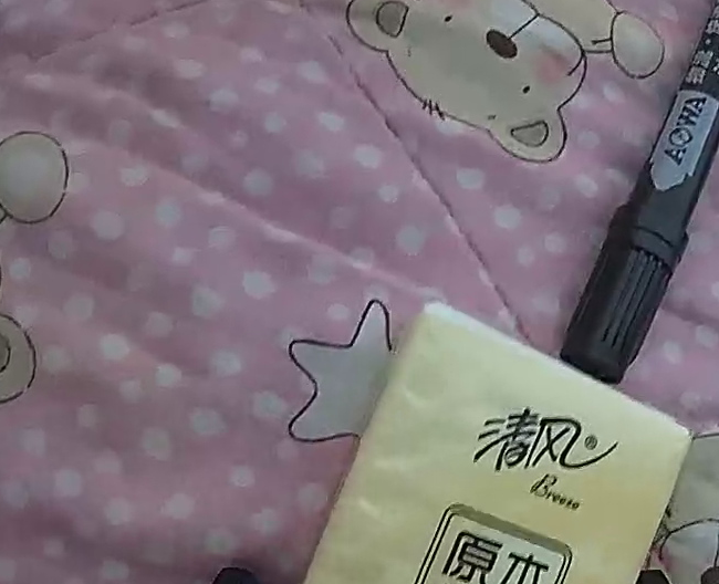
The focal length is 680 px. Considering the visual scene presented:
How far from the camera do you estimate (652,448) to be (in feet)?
0.336

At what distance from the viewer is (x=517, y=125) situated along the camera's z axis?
0.440 feet

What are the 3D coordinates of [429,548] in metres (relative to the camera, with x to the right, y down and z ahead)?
(0.010, 0.038, 0.097)

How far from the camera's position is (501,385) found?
10.2 centimetres

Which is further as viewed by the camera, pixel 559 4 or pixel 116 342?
pixel 559 4

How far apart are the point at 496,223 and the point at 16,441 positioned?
10.0 cm

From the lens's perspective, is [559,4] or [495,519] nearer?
[495,519]

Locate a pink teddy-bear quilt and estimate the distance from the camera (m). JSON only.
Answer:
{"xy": [177, 274], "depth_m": 0.121}

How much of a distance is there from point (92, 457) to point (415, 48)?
101 mm

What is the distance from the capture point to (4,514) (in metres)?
0.110

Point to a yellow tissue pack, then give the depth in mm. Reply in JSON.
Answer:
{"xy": [476, 540], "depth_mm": 97}

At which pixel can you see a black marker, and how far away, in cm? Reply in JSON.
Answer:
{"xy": [675, 153], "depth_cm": 13.1}

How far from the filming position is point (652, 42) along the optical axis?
14.3 cm

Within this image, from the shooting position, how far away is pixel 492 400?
0.101 metres

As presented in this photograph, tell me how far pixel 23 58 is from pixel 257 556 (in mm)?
111

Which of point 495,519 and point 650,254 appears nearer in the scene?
point 495,519

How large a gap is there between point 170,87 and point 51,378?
59 mm

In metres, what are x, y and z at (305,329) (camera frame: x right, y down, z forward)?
(-0.010, 0.007, 0.122)

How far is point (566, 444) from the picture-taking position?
0.101m

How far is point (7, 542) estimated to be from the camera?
0.110 metres
